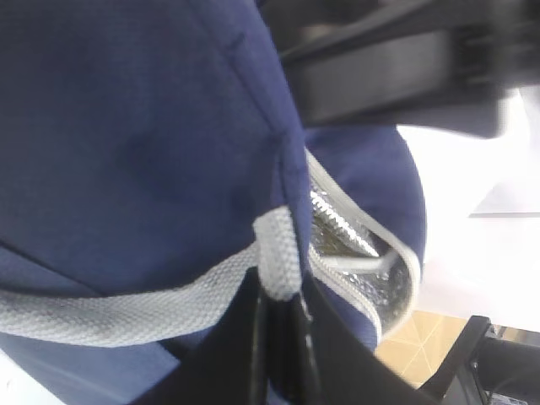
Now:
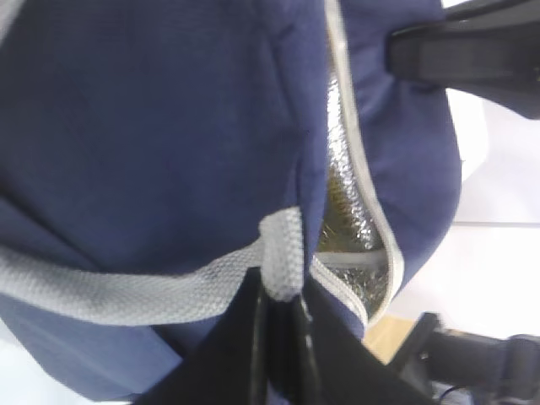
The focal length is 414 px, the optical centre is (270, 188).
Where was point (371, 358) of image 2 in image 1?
on the gripper
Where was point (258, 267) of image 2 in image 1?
moved
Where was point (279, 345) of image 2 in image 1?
on the gripper
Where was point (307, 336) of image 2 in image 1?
on the gripper
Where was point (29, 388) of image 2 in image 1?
out of view
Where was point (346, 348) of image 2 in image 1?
on the gripper
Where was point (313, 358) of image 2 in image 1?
on the gripper
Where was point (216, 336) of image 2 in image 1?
on the gripper
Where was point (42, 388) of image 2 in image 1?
out of view
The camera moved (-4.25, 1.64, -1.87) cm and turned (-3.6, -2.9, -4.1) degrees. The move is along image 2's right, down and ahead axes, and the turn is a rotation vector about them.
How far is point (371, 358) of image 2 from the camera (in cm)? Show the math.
In image 1: it moves with the camera, so can't triangulate
Estimated depth: about 7.5 cm
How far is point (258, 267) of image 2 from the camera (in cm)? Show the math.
In image 1: it moved, so can't triangulate
Estimated depth: about 11.6 cm
